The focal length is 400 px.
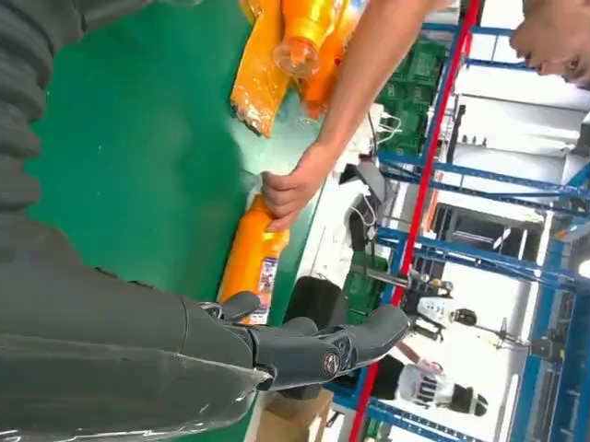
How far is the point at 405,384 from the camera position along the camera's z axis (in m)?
2.441

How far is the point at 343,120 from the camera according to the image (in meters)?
0.532

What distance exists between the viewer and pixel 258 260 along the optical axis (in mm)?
524

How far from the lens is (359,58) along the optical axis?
20.09 inches

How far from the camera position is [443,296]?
3750 millimetres

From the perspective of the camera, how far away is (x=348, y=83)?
1.709 ft

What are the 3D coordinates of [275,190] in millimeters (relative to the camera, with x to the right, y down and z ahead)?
(-25, -39, 514)

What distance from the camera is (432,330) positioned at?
3.707m

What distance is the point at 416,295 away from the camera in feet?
12.459

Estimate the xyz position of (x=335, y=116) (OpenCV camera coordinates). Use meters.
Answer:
(0.054, -0.140, 0.533)

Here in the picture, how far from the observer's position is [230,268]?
0.535 m
